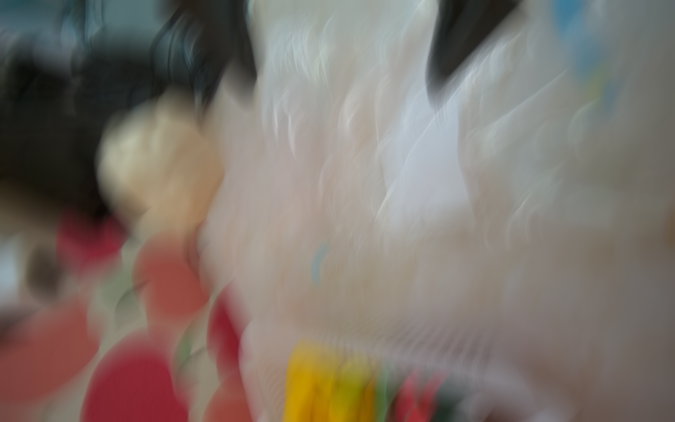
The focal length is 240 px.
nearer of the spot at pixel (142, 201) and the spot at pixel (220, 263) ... spot at pixel (142, 201)
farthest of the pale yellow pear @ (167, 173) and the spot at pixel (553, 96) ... spot at pixel (553, 96)
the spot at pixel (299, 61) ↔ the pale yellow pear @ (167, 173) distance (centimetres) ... 23
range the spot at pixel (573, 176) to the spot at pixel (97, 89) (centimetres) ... 33
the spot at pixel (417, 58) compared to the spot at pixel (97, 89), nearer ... spot at pixel (97, 89)
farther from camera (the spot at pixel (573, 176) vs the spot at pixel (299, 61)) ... spot at pixel (299, 61)
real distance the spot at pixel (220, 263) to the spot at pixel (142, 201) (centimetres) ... 43
